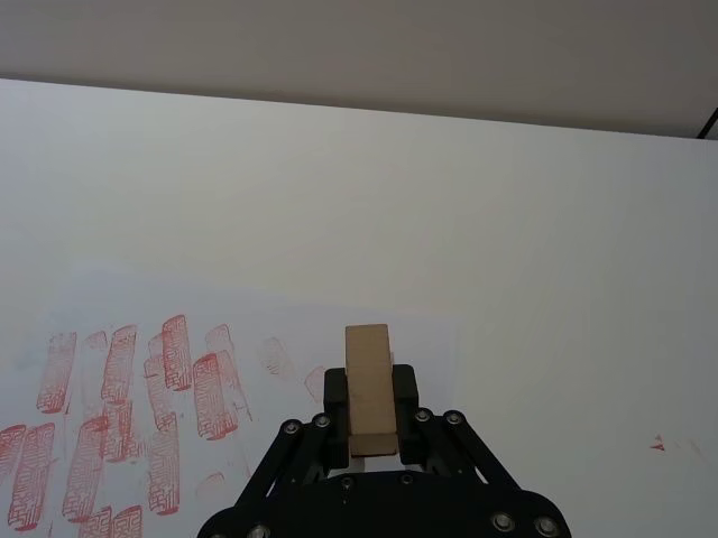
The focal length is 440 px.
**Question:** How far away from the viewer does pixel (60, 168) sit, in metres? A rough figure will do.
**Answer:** Somewhere near 0.30 metres.

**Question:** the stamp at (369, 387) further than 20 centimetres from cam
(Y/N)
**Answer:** N

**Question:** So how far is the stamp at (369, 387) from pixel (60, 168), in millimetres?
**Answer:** roughly 270 millimetres

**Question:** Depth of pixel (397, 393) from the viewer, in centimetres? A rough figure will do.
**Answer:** Pixel (397, 393) sits about 16 centimetres away.

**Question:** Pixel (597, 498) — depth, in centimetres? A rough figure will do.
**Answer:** Maybe 17 centimetres.

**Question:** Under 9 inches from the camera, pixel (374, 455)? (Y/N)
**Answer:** Y

